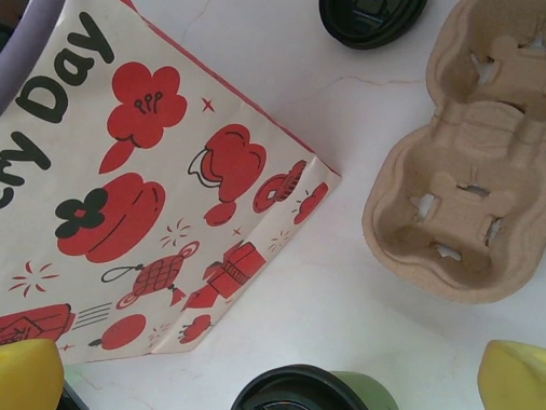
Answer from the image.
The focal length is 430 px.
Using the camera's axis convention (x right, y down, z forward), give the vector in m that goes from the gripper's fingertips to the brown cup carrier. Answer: (0.139, -0.037, 0.202)
